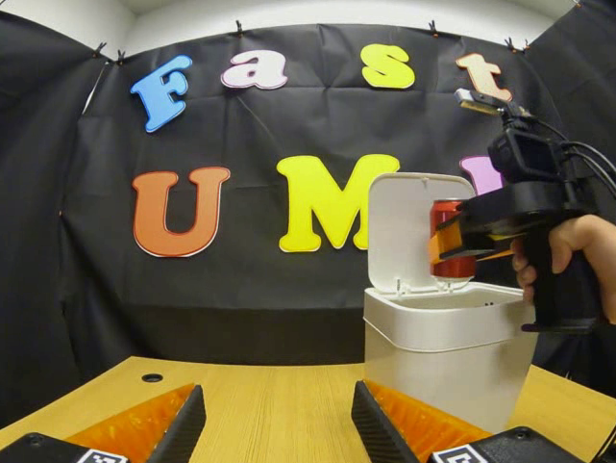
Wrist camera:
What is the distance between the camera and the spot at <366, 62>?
about 90.4 cm
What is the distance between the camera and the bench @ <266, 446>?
about 34.5 cm
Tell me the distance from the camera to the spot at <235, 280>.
about 74.8 cm
